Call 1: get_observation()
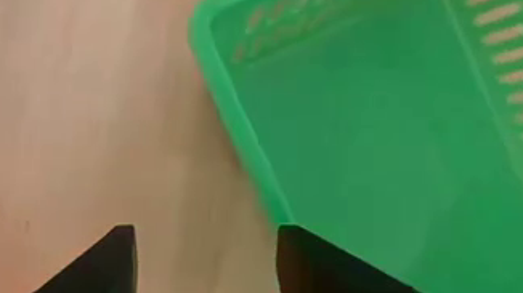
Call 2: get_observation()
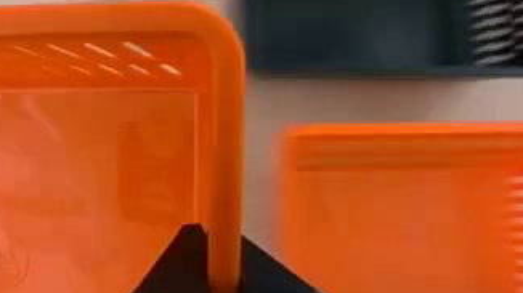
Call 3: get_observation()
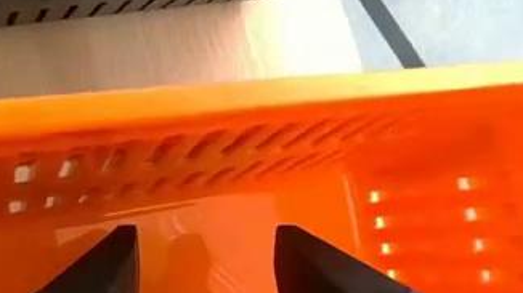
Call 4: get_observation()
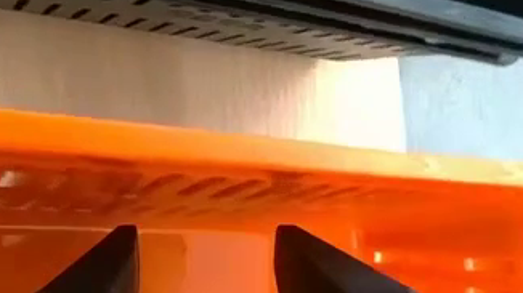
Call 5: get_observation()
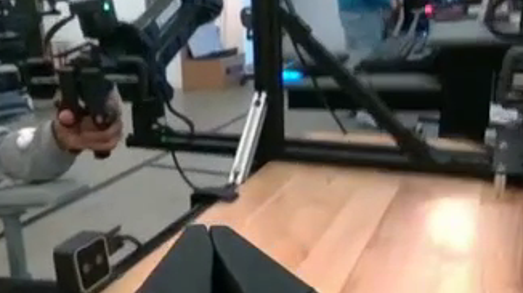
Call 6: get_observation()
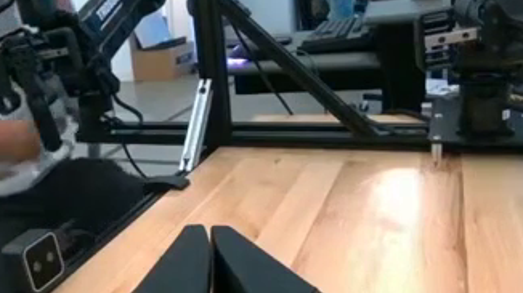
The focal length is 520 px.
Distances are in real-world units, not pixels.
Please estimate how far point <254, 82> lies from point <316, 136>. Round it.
roughly 37 centimetres
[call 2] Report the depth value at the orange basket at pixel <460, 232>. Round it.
roughly 30 centimetres
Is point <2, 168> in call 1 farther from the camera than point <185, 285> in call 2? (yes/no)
yes
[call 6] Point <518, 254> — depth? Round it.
roughly 48 centimetres
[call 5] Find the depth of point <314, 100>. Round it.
roughly 111 centimetres
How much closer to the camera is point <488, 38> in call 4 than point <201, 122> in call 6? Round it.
64 centimetres
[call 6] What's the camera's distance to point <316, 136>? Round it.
roughly 78 centimetres
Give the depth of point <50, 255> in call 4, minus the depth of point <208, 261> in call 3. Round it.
-2 centimetres
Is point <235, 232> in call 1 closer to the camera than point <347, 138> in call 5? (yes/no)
yes
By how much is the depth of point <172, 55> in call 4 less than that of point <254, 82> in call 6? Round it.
96 centimetres
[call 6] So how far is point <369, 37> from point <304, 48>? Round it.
roughly 16 centimetres
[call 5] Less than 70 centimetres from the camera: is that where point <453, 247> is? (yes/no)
yes
